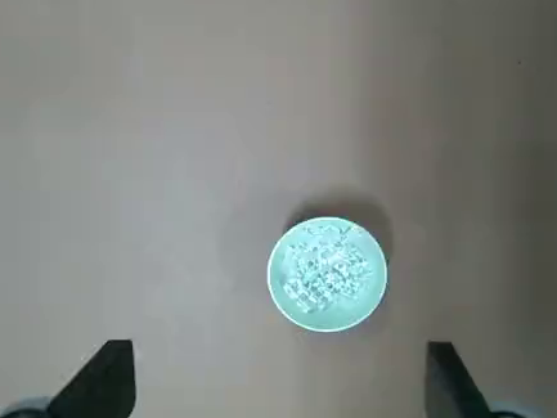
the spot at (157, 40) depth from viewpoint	22.8 inches
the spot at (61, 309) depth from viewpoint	25.5 inches
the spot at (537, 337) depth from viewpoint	24.5 inches
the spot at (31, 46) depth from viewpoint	23.2 inches
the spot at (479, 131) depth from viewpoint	22.8 inches
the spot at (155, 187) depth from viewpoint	24.1 inches
